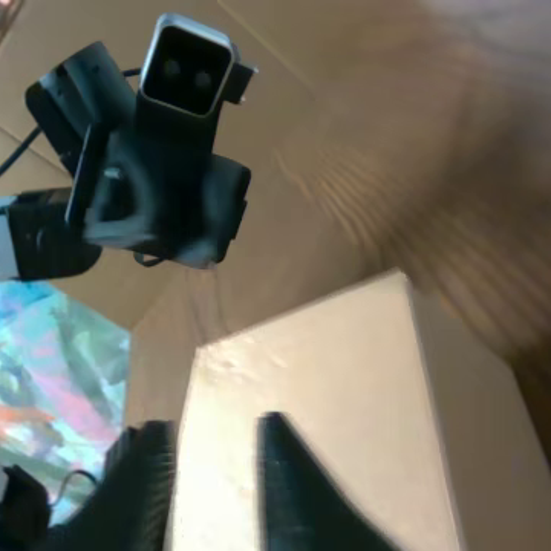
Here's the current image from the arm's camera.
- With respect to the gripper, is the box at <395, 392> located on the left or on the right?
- Right.
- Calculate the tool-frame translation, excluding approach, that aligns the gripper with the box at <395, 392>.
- Go 0.075 m right and 0.059 m down.
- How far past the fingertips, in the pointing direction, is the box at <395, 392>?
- 0.095 m ahead.
